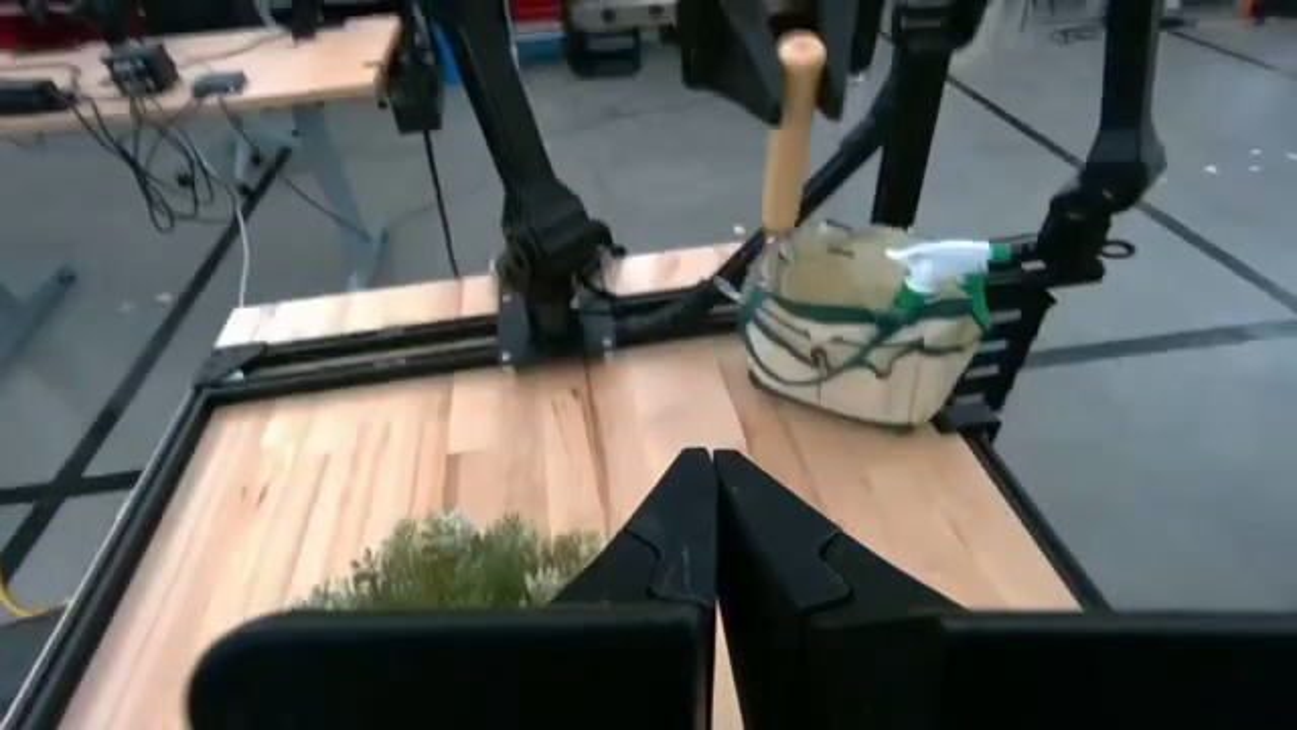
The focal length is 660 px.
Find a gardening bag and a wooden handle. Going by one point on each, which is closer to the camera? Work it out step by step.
Gardening bag: at (848, 355), depth ~ 54.1 cm
Wooden handle: at (799, 41), depth ~ 23.4 cm
Comparison: 23.4 < 54.1
Closer to the camera: wooden handle
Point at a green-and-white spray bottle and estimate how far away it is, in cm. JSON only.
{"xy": [939, 262], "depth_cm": 54.4}
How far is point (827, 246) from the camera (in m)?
0.613
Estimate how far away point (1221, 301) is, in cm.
211.9
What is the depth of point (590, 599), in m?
0.061
